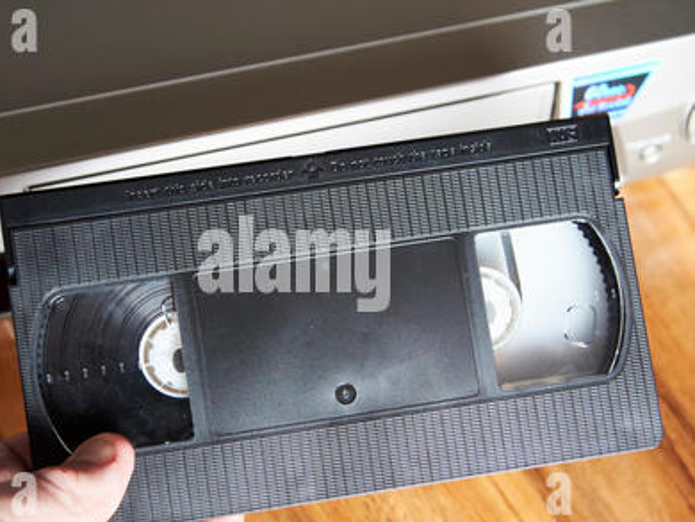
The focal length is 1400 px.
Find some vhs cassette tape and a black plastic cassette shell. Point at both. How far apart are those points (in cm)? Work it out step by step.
Vhs cassette tape: at (337, 319), depth ≈ 41.9 cm
Black plastic cassette shell: at (364, 444), depth ≈ 41.8 cm
Difference in the image plane ≈ 3.8 cm
Depth difference = 41.9 - 41.8 = 0.1 cm
Total distance = √(difference in the image plane² + depth difference²) = √(3.8² + 0.1²) = 3.8 cm
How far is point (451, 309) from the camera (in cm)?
42.1
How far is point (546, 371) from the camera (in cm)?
44.0
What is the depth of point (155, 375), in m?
0.43
